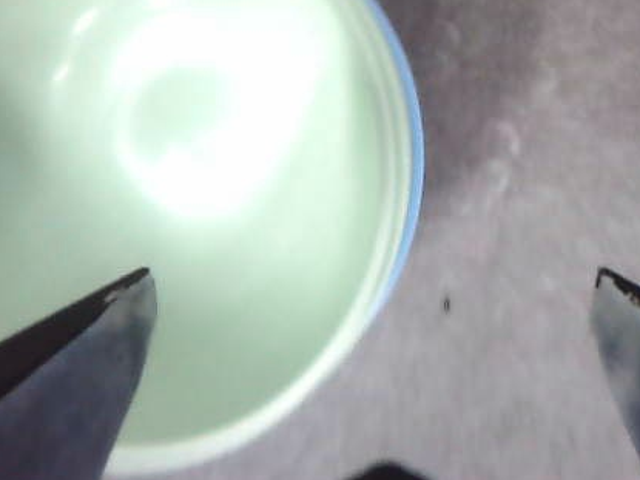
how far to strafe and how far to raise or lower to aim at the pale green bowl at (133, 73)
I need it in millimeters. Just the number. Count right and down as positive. -78, -15
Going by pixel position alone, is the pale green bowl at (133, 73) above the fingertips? yes
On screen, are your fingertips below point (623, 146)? yes
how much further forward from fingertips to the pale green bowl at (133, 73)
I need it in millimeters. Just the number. 104
